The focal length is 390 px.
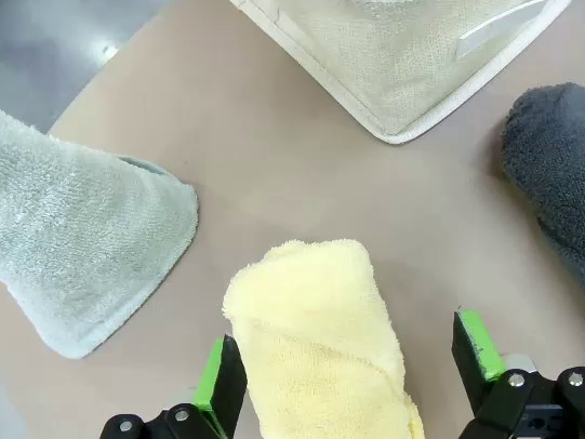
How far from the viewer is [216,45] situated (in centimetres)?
29.0

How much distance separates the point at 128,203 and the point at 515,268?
23.1 cm

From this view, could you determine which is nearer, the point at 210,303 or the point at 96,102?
the point at 210,303

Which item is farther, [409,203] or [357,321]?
[409,203]

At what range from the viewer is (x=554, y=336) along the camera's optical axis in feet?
0.67

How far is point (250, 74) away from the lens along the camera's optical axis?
0.916ft

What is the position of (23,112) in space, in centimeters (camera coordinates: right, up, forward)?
(-137.0, 53.6, 161.0)

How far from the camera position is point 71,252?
180 mm

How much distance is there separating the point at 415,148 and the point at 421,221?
47mm

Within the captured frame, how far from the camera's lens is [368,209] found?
0.24 meters

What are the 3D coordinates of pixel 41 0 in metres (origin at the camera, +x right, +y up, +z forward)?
(-1.523, 1.315, 1.752)

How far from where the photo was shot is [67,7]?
1.65 metres

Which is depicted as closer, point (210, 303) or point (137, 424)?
point (137, 424)

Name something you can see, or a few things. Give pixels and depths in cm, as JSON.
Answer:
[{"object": "yellow towel", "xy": [314, 322], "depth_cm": 17.9}]

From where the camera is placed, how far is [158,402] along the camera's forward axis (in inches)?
10.62

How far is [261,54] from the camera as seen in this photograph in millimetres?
279

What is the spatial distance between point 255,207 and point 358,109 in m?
0.10

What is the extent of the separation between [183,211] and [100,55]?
5.369 ft
